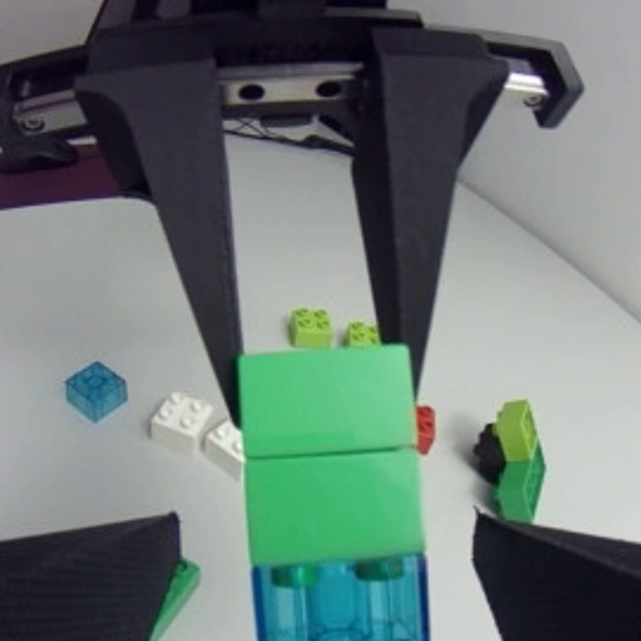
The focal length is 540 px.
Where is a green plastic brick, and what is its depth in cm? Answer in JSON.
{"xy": [332, 502], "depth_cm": 9.2}
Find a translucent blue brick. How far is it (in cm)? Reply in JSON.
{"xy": [341, 609], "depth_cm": 9.3}
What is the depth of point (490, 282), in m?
0.649
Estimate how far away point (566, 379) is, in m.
0.518
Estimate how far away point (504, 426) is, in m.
0.353
